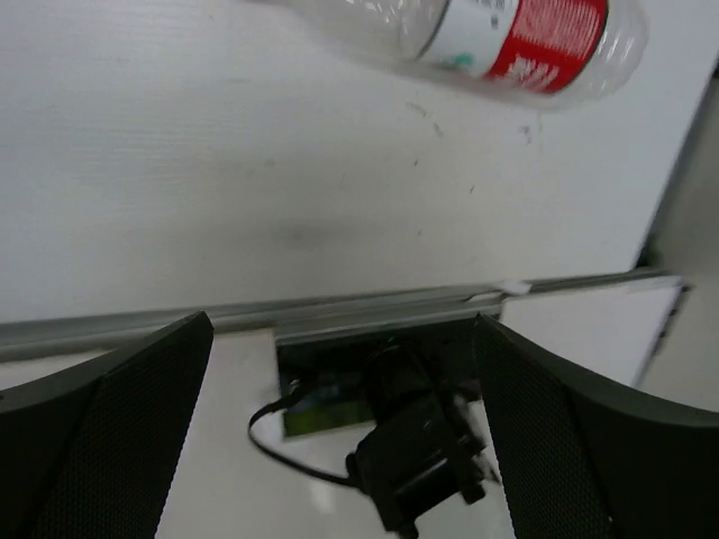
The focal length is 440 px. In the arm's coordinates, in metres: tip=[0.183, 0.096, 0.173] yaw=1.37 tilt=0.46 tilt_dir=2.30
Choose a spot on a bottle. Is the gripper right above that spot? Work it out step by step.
Bottle: pixel (563, 51)
Where the gripper would land: (278, 179)
Error right in the image ≈ 0.147 m
Error up in the image ≈ 0.078 m
Image right, in the arm's axes = (cos(yaw), sin(yaw)) = (cos(1.37), sin(1.37)) = (0.199, 0.980)
Image up, in the arm's axes = (-sin(yaw), cos(yaw)) = (-0.980, 0.199)
Move = error right · image right + error up · image up = 0.147 · (0.199, 0.980) + 0.078 · (-0.980, 0.199) = (-0.047, 0.160) m
New position = tip + move = (0.183, 0.096) + (-0.047, 0.160) = (0.136, 0.256) m
Length of the move = √((-0.047)² + 0.160²) = 0.167 m
Lined up (within 0.02 m)? 0.167 ≥ 0.02, so no
